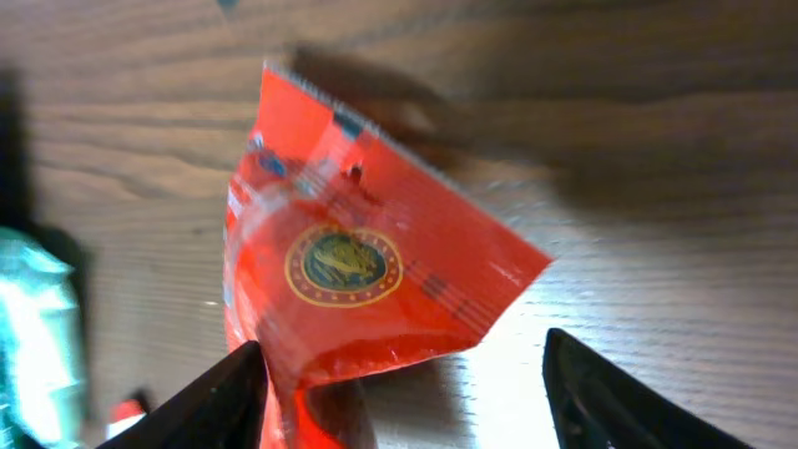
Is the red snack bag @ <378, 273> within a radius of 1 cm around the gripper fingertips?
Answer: no
